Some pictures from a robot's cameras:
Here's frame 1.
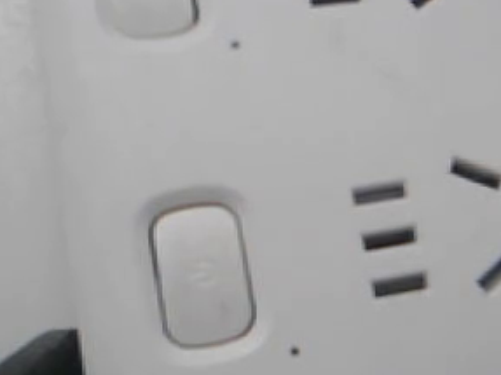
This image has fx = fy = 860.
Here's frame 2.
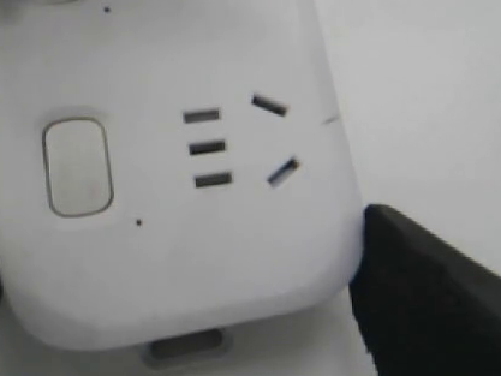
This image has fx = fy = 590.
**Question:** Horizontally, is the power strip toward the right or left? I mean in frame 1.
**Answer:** right

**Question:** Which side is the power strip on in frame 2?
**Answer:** left

